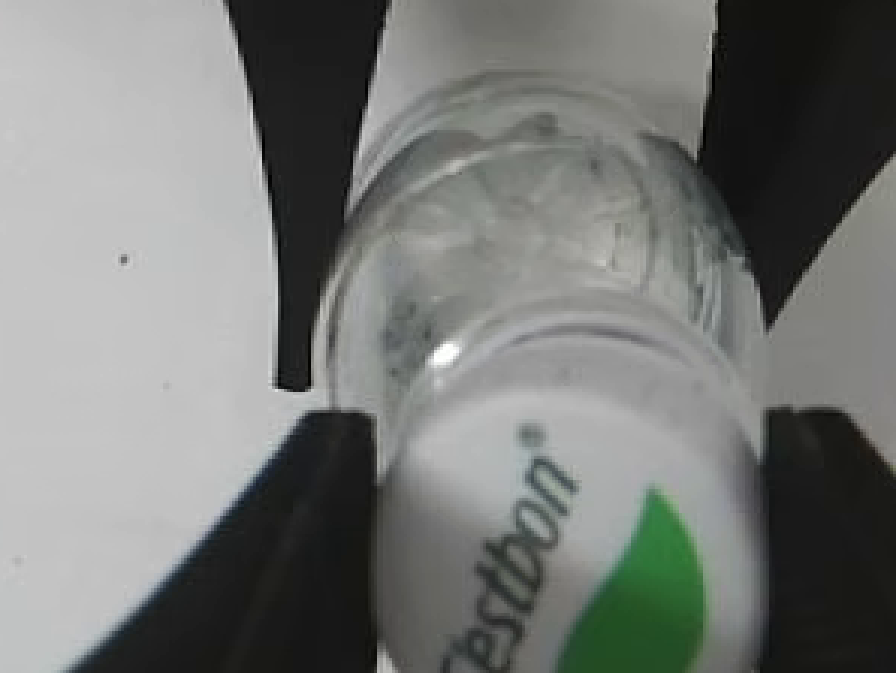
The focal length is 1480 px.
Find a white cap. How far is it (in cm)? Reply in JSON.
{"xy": [571, 574], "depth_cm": 10.6}
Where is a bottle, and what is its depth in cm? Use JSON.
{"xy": [544, 309], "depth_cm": 12.1}
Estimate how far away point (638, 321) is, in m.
0.12
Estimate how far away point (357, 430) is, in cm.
11.3
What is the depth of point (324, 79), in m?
0.18
